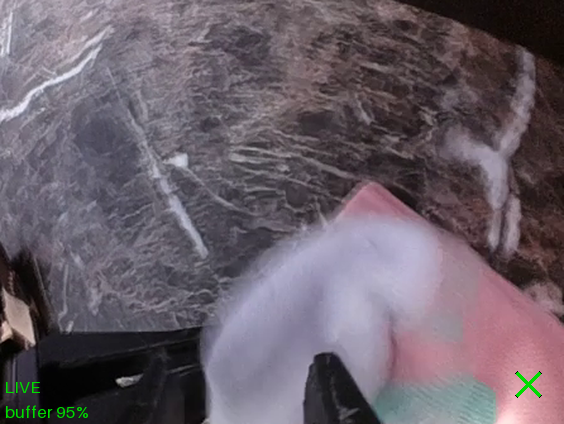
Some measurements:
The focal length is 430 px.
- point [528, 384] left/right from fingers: Right by 0.082 meters.
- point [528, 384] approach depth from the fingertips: 0.007 meters.
